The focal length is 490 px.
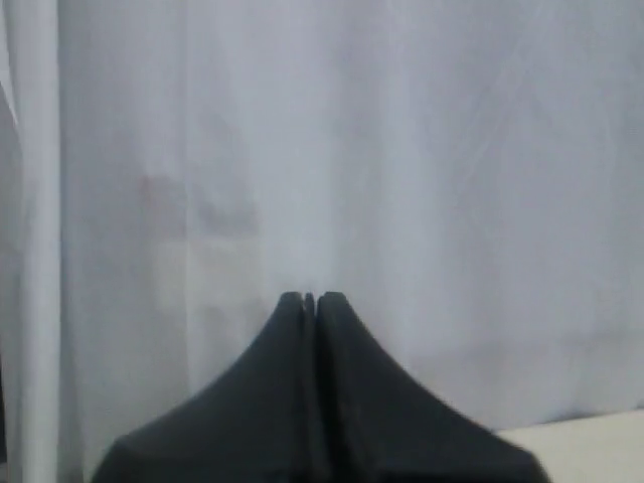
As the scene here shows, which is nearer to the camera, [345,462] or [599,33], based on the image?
[345,462]

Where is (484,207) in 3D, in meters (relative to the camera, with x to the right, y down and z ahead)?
(0.193, -0.014, 0.582)

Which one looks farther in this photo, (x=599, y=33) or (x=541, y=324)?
(x=541, y=324)

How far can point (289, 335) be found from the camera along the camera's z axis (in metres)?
0.092

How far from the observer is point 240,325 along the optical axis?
0.561 m

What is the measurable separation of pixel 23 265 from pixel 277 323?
0.453 metres

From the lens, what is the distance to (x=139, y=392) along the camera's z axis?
1.861 ft

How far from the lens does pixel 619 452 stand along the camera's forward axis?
24.26 inches

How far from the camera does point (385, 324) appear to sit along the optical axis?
603mm

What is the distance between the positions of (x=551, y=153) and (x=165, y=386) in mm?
518

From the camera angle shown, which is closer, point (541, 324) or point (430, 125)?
point (430, 125)

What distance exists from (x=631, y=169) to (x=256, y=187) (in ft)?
1.452

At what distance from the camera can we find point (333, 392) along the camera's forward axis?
81mm

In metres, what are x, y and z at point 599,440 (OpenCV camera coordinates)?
(0.357, 0.282, 0.639)

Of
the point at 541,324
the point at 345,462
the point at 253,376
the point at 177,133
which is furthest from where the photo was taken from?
the point at 541,324

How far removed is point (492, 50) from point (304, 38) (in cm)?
20.5

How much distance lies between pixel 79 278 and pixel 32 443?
0.567 feet

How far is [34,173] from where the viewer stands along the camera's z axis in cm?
43.4

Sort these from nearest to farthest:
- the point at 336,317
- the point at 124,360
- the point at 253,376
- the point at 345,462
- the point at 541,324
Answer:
the point at 345,462
the point at 253,376
the point at 336,317
the point at 124,360
the point at 541,324

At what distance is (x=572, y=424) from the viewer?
0.671 metres

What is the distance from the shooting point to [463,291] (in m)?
0.610

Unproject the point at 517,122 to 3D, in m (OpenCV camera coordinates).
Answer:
(0.222, -0.109, 0.559)

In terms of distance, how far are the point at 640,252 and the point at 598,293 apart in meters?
0.072
